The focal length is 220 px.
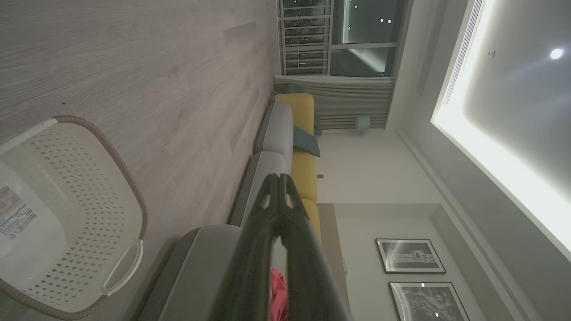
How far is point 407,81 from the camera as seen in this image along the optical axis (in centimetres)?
406.5

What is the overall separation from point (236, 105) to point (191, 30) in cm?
73.5

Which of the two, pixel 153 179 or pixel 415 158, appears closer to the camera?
pixel 153 179

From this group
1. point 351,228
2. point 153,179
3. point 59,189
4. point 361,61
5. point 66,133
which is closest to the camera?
point 66,133

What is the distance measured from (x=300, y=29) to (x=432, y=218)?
3.696m

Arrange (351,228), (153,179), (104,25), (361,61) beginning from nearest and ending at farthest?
1. (104,25)
2. (153,179)
3. (351,228)
4. (361,61)

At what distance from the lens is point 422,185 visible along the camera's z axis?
10.216 ft

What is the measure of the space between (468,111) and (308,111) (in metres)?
2.406

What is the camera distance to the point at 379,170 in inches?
133.56

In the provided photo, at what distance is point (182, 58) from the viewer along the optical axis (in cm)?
91.9

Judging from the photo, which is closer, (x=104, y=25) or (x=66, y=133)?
(x=66, y=133)

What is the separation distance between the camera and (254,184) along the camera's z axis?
65.14 inches

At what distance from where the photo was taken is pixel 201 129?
1094 mm

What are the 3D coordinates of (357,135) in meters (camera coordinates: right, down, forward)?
(1.508, -0.358, 4.399)

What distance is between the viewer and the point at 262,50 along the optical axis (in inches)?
111.18

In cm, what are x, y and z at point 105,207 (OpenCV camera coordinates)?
(-38.4, 11.7, 45.8)

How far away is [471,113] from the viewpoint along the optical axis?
3.110 metres

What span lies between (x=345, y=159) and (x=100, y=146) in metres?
3.536

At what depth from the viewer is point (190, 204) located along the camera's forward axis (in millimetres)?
976

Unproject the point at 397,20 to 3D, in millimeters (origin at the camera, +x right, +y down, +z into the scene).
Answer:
(2174, -2518, 4017)

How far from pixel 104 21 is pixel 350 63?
453.4 cm

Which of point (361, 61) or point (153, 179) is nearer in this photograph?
point (153, 179)

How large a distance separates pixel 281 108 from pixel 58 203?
261.6cm
